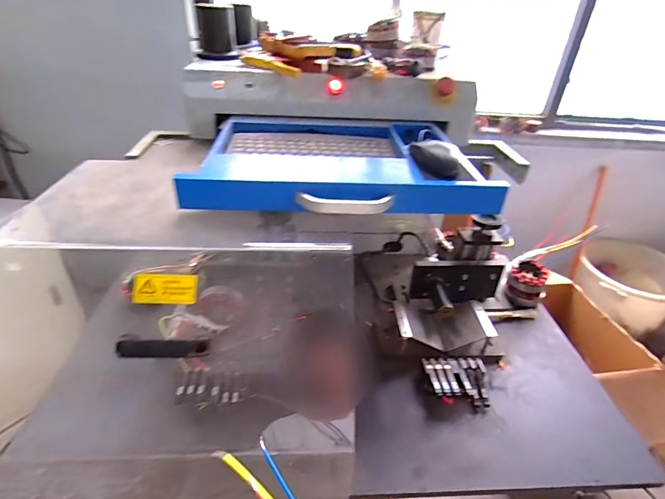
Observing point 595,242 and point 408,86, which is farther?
point 595,242

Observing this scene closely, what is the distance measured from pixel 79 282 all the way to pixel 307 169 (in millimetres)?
1363

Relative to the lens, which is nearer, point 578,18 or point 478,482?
point 478,482

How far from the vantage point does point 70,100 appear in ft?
5.404

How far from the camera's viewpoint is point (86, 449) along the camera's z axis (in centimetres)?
62.3

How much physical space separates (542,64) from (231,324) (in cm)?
158.7

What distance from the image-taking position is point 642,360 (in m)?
1.180

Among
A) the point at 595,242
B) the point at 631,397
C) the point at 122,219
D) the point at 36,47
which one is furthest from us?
the point at 595,242

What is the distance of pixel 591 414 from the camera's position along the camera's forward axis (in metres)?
0.670

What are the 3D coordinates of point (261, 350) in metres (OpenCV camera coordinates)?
(-0.141, 0.199, 0.769)

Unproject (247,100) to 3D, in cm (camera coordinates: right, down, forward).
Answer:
(-16.9, -29.8, 77.3)

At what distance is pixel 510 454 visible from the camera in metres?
0.619

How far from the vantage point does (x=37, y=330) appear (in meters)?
1.338

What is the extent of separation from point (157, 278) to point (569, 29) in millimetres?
1645

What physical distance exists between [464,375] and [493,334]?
0.108 m

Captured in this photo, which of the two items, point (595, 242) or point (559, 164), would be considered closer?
point (559, 164)

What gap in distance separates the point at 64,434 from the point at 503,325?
84.4 cm

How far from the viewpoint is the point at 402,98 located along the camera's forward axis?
813mm

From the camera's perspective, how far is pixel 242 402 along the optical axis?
0.661 m

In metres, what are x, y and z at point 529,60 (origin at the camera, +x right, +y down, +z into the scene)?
(0.817, -0.782, 1.610)

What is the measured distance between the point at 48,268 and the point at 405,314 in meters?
1.292

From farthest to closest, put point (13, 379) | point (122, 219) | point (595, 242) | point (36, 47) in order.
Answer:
point (595, 242)
point (36, 47)
point (13, 379)
point (122, 219)

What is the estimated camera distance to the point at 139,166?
68.6 centimetres
